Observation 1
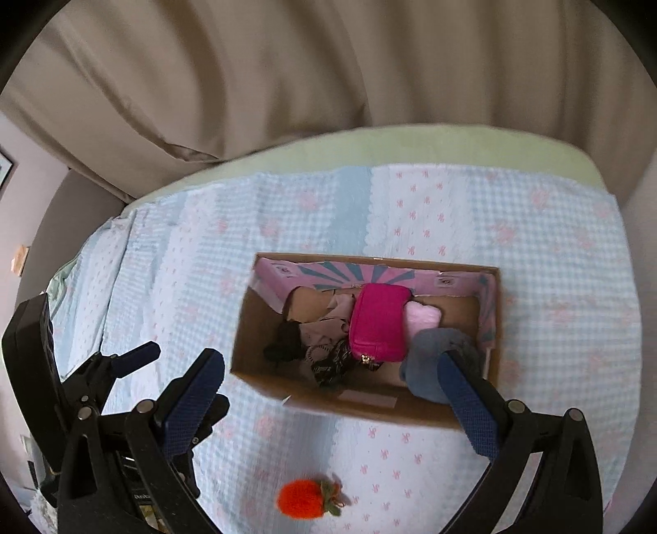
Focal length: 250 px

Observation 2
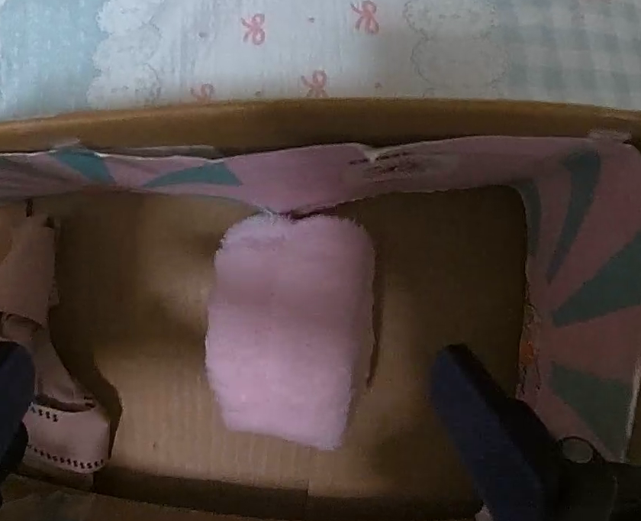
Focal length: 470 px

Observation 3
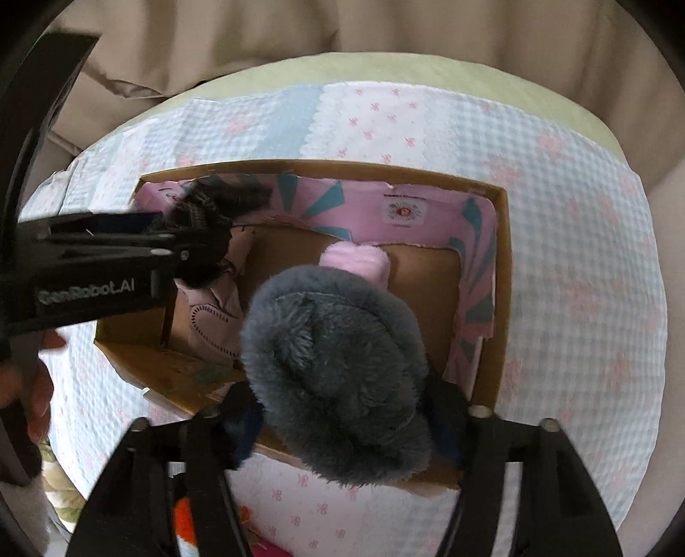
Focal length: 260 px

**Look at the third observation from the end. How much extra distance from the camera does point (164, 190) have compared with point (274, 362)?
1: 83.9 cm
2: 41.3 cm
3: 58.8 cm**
2

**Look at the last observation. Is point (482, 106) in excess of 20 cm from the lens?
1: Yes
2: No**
1

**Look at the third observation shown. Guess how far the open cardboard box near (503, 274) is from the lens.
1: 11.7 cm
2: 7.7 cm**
1

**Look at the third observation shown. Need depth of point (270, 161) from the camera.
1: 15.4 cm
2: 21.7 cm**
1

